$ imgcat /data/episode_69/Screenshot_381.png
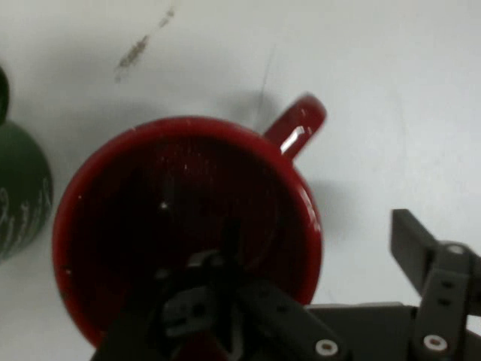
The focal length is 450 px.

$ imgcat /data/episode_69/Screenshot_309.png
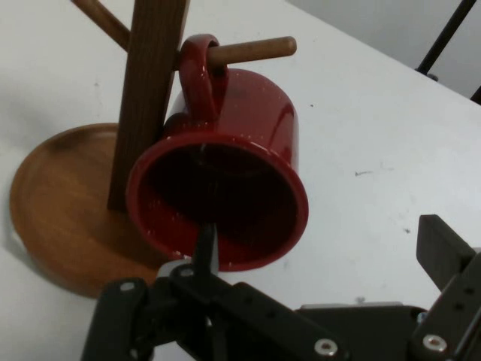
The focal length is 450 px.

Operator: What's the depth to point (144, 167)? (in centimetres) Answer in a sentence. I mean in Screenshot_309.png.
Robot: In camera coordinates, point (144, 167) has a depth of 23.1cm.
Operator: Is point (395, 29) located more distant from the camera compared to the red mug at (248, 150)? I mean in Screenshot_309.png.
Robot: yes
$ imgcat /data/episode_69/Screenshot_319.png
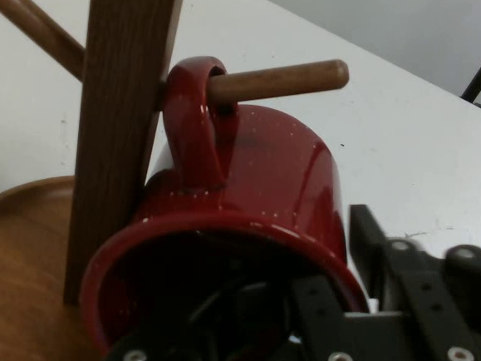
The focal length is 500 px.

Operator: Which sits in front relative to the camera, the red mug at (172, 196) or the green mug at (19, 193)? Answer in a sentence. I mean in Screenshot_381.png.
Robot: Between the red mug at (172, 196) and the green mug at (19, 193), the lens is nearest to the green mug.
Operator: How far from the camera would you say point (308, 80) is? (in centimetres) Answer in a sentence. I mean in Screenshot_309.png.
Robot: The distance between the lens and point (308, 80) is 53.8cm.
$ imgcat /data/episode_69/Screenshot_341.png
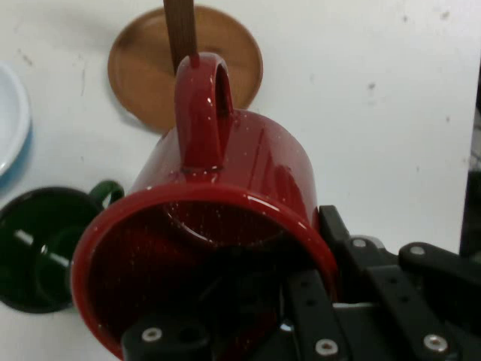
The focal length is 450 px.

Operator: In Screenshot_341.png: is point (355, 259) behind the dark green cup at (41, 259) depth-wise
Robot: no
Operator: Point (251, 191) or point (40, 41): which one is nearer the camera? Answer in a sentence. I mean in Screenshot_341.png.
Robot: Between point (251, 191) and point (40, 41), the one closer to the camera is point (251, 191).
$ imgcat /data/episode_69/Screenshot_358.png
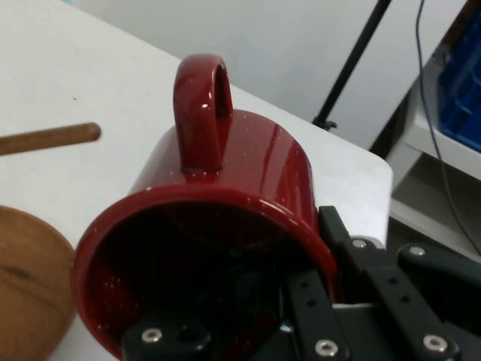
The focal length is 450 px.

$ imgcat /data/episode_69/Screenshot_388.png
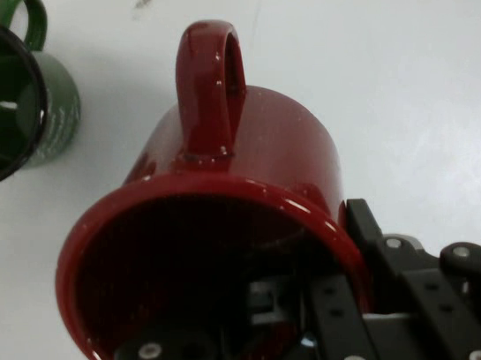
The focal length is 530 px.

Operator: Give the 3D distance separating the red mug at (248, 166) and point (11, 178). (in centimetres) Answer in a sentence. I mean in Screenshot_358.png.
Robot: A string stretched from the red mug at (248, 166) to point (11, 178) would measure 31.9cm.
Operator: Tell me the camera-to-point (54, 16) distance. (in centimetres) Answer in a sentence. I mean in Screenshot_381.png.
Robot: The range from the camera to point (54, 16) is 23.5cm.
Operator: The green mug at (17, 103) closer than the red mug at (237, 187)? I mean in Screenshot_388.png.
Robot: no
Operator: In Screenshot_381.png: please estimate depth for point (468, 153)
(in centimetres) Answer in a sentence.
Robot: Point (468, 153) sits 25.5cm from the camera.
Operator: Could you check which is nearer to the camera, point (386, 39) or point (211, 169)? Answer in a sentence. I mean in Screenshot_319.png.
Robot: Comparing point (386, 39) and point (211, 169), the smaller distance from the camera belongs to point (211, 169).
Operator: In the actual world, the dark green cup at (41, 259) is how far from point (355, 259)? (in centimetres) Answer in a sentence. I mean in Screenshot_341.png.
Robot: The segment joining the dark green cup at (41, 259) and point (355, 259) has a length of 30.2cm.
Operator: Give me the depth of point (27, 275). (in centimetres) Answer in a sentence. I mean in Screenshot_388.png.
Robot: The distance from the camera to point (27, 275) is 36.0cm.
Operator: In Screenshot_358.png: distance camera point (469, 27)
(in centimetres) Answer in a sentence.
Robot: Point (469, 27) appears at a camera distance of 117.9cm.
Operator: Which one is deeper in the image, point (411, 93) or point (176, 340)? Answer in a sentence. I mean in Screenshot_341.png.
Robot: Of point (176, 340) and point (411, 93), the camera is farther from point (411, 93).
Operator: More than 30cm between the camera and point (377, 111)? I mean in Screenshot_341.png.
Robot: yes
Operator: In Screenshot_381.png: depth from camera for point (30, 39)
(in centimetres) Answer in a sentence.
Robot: Seen from the camera, point (30, 39) lies at a depth of 23.6cm.
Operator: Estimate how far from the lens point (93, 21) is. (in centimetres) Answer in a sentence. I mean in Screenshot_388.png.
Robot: Along the camera's viewing axis, point (93, 21) is 34.3cm out.
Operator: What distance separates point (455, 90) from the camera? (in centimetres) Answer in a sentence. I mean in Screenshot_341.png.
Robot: Along the camera's viewing axis, point (455, 90) is 47.5cm out.
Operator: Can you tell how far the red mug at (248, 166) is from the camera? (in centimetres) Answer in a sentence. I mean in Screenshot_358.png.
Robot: The red mug at (248, 166) is at a depth of 14.6cm.
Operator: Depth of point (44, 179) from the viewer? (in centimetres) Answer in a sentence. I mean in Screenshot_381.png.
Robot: Relative to the camera, point (44, 179) sits at a depth of 23.0cm.
